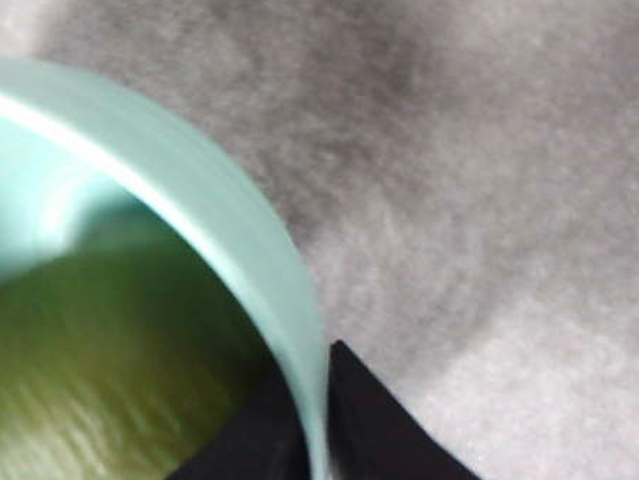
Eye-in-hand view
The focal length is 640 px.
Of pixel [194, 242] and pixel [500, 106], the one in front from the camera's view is pixel [194, 242].
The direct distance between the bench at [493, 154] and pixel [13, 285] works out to 9 centimetres.
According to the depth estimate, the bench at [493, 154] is 13 centimetres from the camera.
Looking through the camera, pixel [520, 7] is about 11 centimetres away.
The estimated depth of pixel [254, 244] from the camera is 10 centimetres.
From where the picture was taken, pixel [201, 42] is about 13 centimetres away.
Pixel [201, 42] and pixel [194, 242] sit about 7 centimetres from each other.
